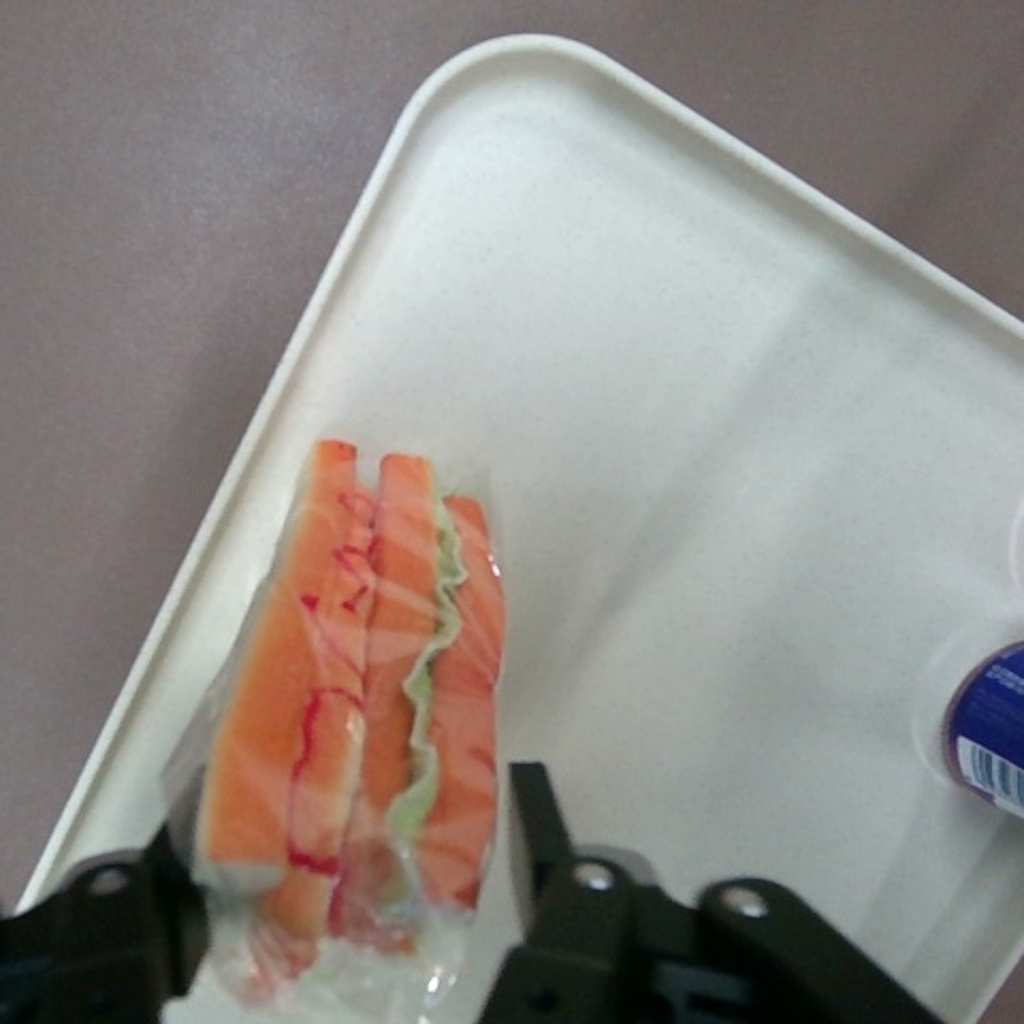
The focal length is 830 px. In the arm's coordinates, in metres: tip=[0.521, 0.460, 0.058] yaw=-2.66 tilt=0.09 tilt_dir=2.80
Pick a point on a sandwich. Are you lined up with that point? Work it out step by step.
Sandwich: pixel (370, 707)
Spot straight below the gripper: (377, 795)
Gap right in the picture ~ -0.001 m
Gap up in the picture ~ 0.024 m
Picture right, in the arm's axes = (cos(yaw), sin(yaw)) = (cos(-2.66), sin(-2.66)) = (-0.886, -0.463)
Picture up, in the arm's axes = (-sin(yaw), cos(yaw)) = (0.463, -0.886)
Move = gap right * picture right + gap up * picture up = -0.001 * (-0.886, -0.463) + 0.024 * (0.463, -0.886) = (0.012, -0.021) m
New position = tip + move = (0.521, 0.460) + (0.012, -0.021) = (0.533, 0.439) m
Length of the move = sqrt(0.012**2 + (-0.021)**2) = 0.024 m
Lined up (within 0.02 m)? 0.024 >= 0.02, so no
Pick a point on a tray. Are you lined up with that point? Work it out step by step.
Tray: pixel (741, 425)
Spot straight below the gripper: (377, 795)
Gap right in the picture ~ 0.095 m
Gap up in the picture ~ 0.061 m
Picture right, in the arm's axes = (cos(yaw), sin(yaw)) = (cos(-2.66), sin(-2.66)) = (-0.886, -0.463)
Picture up, in the arm's axes = (-sin(yaw), cos(yaw)) = (0.463, -0.886)
Move = gap right * picture right + gap up * picture up = 0.095 * (-0.886, -0.463) + 0.061 * (0.463, -0.886) = (-0.056, -0.098) m
New position = tip + move = (0.521, 0.460) + (-0.056, -0.098) = (0.465, 0.362) m
Length of the move = sqrt((-0.056)**2 + (-0.098)**2) = 0.113 m
Lined up (within 0.02 m)? 0.113 >= 0.02, so no
